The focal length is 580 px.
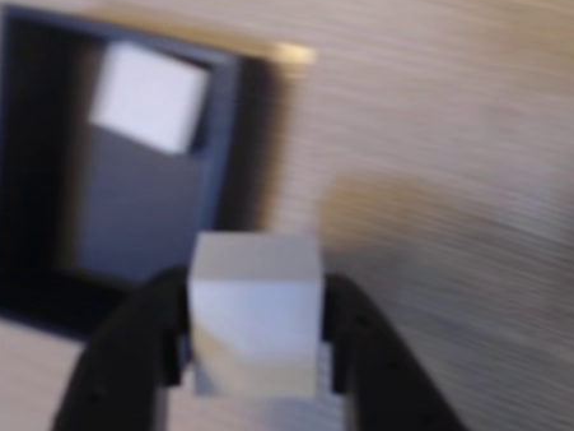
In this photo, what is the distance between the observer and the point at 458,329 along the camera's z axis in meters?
0.162

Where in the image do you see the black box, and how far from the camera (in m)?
[38, 171], 0.151 m

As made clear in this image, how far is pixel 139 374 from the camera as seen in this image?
0.086m

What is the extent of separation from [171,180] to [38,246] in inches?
1.73

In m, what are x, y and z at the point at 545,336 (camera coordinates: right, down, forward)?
(0.079, 0.036, 0.159)

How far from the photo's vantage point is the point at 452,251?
0.156 m

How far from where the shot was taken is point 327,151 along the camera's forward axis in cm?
15.2

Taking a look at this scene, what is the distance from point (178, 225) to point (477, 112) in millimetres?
88

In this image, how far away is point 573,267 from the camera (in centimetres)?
15.3

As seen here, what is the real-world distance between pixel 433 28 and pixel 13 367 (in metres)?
0.168

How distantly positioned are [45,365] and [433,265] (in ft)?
0.413

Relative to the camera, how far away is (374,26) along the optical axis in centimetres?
14.2

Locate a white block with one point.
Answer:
(255, 315)

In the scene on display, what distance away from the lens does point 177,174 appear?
157 millimetres

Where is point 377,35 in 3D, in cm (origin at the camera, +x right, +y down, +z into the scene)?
(2.4, -4.6, 14.2)

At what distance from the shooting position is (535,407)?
0.165 metres
